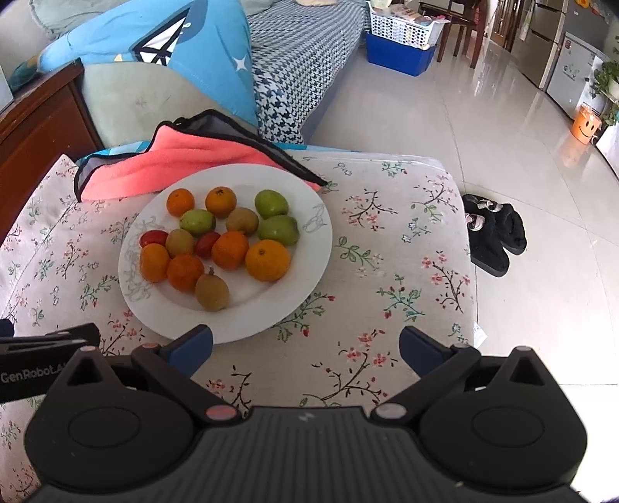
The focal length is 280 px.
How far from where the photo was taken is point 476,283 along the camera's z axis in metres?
0.597

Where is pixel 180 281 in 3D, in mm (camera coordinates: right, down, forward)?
(-100, 17, 216)

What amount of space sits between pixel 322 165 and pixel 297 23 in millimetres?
753

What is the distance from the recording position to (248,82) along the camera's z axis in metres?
0.331

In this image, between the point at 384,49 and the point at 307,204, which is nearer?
the point at 307,204

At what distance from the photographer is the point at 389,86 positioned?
119.7 cm

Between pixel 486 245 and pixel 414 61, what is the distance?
1255mm

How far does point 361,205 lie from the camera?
0.293 meters

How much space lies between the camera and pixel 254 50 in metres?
0.451

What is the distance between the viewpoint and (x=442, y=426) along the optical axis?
48 mm

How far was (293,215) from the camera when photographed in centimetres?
27.1

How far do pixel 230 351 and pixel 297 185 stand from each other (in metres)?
0.173

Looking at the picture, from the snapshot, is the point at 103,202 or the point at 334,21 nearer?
the point at 103,202

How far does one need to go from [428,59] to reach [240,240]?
1.734 meters

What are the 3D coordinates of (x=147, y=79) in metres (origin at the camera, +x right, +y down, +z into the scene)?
(-0.222, -0.257, 0.304)

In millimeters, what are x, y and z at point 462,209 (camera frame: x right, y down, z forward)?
(186, -59, 300)

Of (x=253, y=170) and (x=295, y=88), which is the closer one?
(x=253, y=170)

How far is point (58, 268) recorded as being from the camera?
0.817 ft

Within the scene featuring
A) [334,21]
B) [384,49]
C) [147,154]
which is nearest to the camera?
[147,154]

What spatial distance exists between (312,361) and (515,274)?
681 mm

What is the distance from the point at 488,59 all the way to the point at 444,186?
3.084m

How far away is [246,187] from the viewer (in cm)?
29.8

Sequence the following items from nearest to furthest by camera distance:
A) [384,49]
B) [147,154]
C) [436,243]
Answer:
[436,243] → [147,154] → [384,49]
